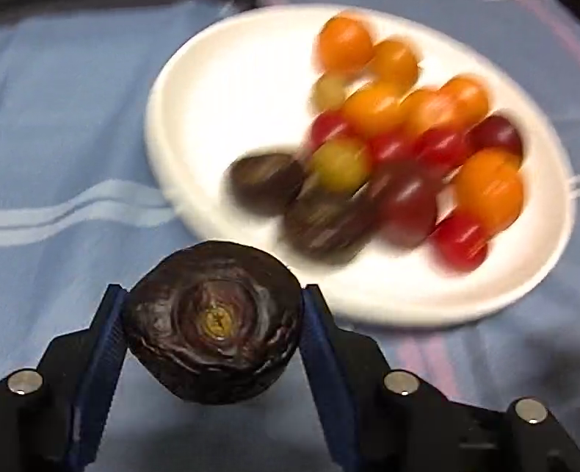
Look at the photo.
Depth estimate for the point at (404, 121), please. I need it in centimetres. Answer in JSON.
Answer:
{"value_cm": 25.2}
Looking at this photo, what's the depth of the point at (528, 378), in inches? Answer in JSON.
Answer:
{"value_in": 7.8}
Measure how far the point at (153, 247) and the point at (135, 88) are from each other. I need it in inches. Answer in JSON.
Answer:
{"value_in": 5.3}
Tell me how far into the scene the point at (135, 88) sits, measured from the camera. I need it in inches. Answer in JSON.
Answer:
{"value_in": 11.1}
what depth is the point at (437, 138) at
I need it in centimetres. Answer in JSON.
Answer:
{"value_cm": 23.3}
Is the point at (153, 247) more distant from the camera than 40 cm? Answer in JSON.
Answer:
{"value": false}
